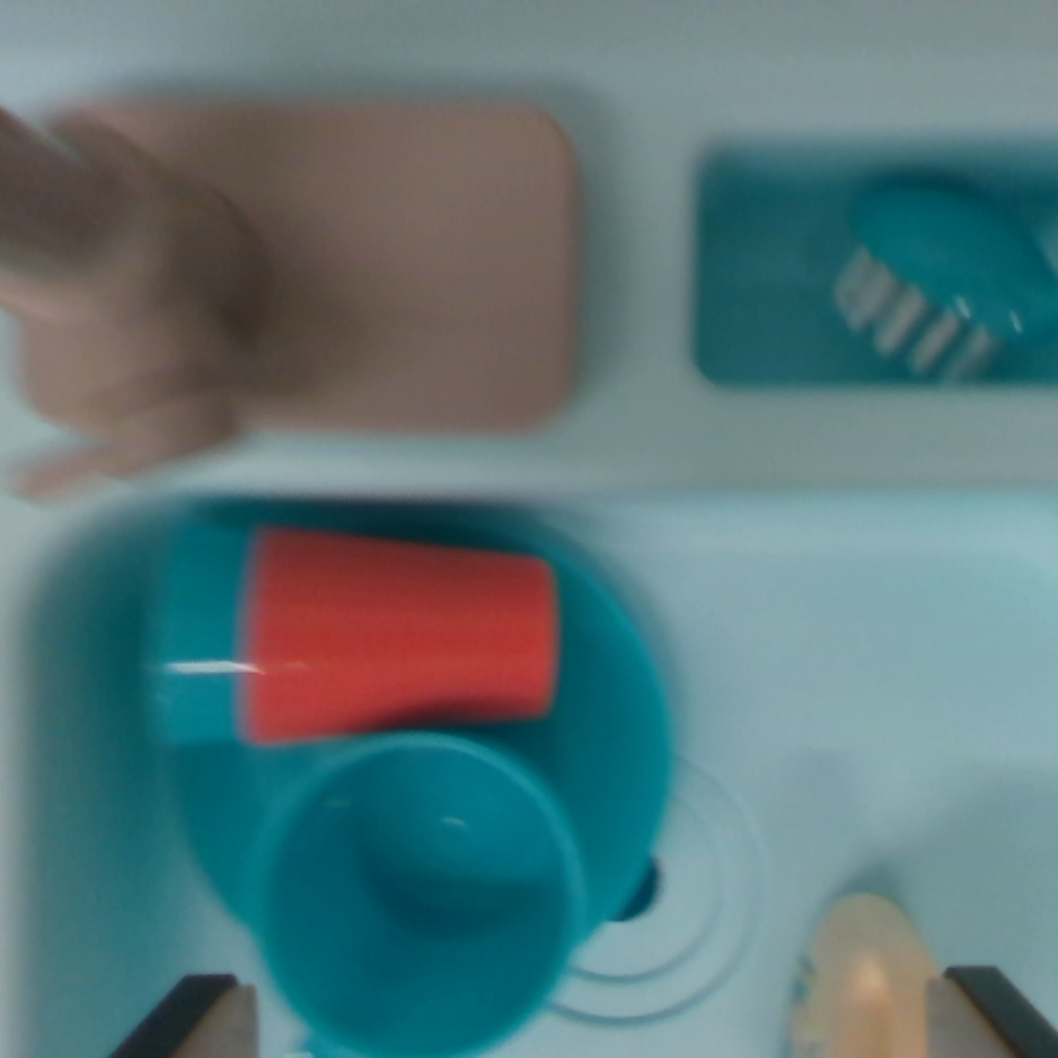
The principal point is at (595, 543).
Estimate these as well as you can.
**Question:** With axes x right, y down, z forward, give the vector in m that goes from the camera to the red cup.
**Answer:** (-0.040, 0.016, 0.236)

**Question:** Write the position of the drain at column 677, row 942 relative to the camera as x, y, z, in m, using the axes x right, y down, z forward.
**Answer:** (0.017, 0.084, 0.283)

